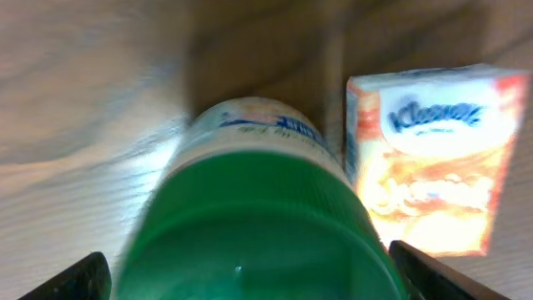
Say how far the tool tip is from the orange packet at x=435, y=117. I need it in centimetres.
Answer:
8.7
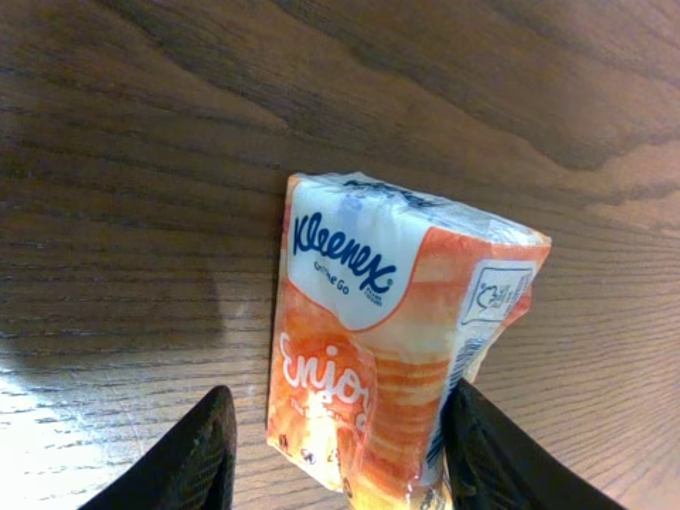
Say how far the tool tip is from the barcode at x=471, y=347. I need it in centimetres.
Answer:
3.5
